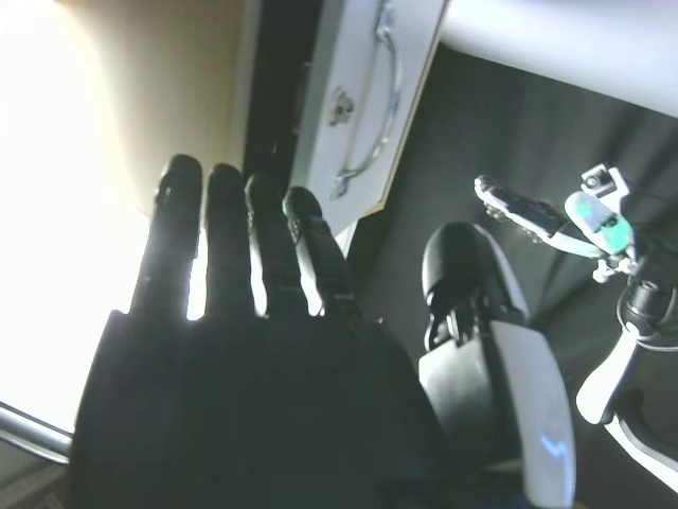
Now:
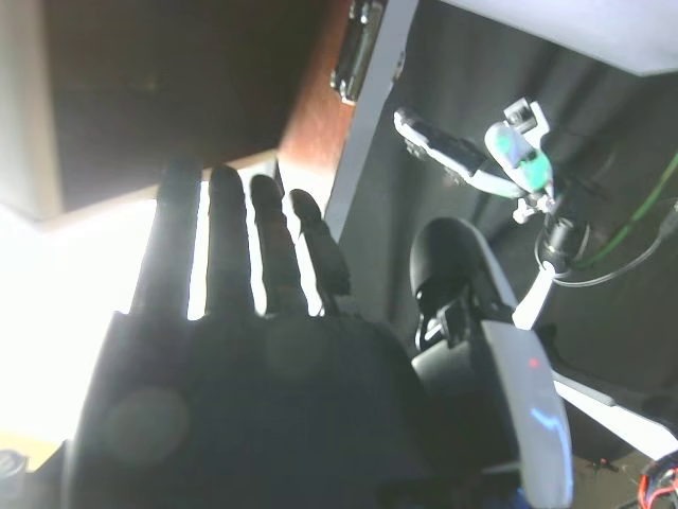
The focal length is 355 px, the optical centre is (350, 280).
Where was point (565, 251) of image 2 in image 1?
[649, 314]
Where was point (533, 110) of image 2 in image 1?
[612, 175]
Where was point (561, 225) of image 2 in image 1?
[645, 287]
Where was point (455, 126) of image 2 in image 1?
[530, 185]
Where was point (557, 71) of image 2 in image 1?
[639, 136]
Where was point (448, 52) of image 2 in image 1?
[526, 118]
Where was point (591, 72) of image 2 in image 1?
[674, 135]
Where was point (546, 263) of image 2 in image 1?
[629, 324]
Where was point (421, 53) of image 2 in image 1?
[499, 119]
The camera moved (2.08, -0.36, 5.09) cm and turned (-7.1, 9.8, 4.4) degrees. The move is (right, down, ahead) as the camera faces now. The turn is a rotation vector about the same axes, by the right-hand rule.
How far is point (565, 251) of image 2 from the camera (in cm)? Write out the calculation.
In image 1: (649, 314)
Lens distortion: too large to triangulate
Estimated depth ~ 54.1 cm
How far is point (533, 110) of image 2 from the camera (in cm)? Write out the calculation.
In image 1: (612, 175)
Lens distortion: too large to triangulate
Estimated depth ~ 49.2 cm
